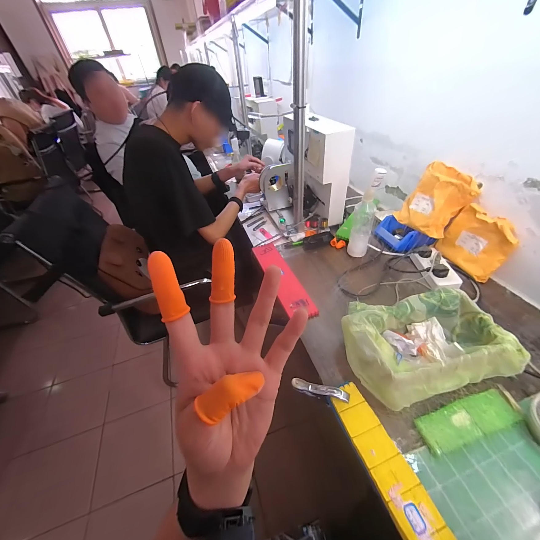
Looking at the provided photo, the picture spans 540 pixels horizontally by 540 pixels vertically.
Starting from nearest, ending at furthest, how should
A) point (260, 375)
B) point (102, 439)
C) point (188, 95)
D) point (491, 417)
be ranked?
1. point (260, 375)
2. point (491, 417)
3. point (188, 95)
4. point (102, 439)

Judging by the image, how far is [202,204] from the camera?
2.676ft

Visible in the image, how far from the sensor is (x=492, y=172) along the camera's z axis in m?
0.615

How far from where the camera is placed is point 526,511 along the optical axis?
348mm

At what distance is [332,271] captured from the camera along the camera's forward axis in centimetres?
75.9

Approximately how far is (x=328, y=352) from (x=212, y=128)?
2.610 ft

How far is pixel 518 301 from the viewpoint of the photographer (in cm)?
62.0

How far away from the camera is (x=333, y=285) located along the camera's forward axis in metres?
0.708

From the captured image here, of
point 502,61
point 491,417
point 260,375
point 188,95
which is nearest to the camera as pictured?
point 260,375

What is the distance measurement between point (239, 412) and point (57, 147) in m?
2.715

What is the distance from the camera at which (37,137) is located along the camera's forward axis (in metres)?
1.736

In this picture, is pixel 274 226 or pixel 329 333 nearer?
pixel 329 333

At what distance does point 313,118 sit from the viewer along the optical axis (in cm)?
82.6

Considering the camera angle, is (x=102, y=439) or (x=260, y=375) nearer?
(x=260, y=375)

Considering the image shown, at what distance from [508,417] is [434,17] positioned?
0.988m

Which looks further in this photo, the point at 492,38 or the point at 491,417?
the point at 492,38

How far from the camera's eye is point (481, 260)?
649 mm

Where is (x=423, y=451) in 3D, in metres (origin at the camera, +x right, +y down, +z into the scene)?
(0.261, 0.307, 0.406)

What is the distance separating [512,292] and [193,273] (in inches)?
37.78

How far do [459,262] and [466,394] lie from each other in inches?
15.82

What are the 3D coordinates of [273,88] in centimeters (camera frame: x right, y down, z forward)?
(2.9, -135.4, 178.5)

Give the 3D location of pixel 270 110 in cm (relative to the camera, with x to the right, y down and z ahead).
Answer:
(0.1, -89.1, 133.9)

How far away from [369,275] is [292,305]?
0.254 meters
